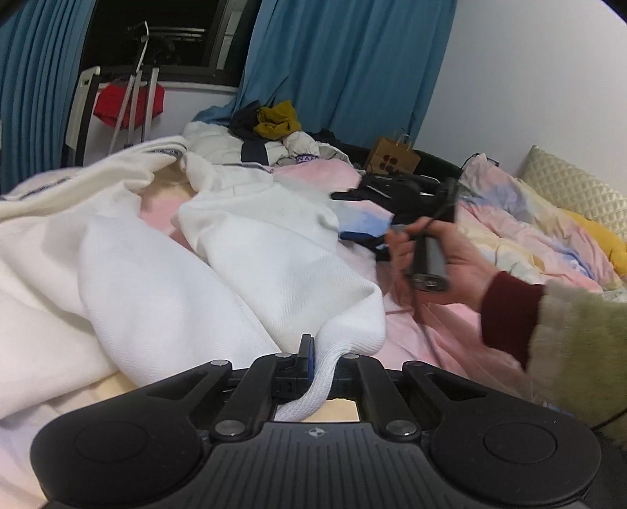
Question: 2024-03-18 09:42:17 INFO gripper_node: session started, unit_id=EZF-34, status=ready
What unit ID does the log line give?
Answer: The log line gives the unit ID as EZF-34.

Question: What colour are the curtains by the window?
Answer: The curtains are blue.

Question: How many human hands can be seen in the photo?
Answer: One human hand can be seen.

Question: depth of the paper bag at pixel [392, 159]
Measure in cm. Format: JSON
Answer: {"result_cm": 172}

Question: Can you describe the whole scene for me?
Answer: A black gripper is holding part of a large piece of pale fabric over a messy bed with soft-coloured bedding. Someone's arm reaches in from the right with a dark device in hand, and more clothes and other items are piled further back. Behind the bed are a window, drapes and a plain wall.

Question: Estimate the distance between the camera and the point at [188, 120]. Measure in cm. Format: JSON
Answer: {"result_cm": 144}

